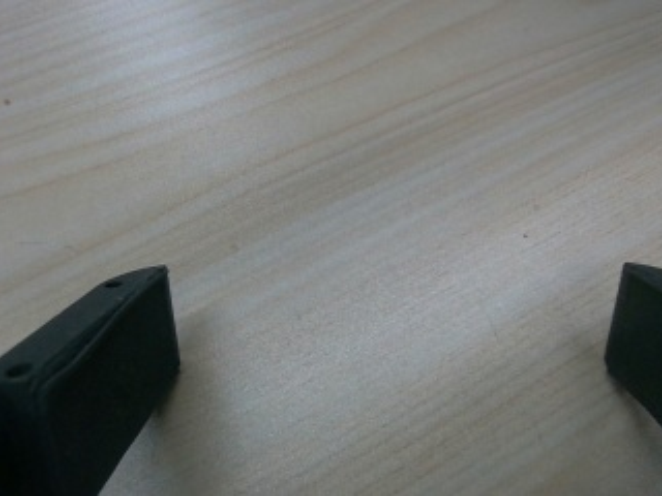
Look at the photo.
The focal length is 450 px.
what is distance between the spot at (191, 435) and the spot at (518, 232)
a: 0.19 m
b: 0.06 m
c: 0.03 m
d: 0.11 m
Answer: d
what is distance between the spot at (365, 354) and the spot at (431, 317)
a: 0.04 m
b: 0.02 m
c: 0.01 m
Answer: b
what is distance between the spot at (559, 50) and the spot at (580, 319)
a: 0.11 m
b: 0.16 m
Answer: a
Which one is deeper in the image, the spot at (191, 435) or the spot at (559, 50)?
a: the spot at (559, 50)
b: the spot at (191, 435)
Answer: a
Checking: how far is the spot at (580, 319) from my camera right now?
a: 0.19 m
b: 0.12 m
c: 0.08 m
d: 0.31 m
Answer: b
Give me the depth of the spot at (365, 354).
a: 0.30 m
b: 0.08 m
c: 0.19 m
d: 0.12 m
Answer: d
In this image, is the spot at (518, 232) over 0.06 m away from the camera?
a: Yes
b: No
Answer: a
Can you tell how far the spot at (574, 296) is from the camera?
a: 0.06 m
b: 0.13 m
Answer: b
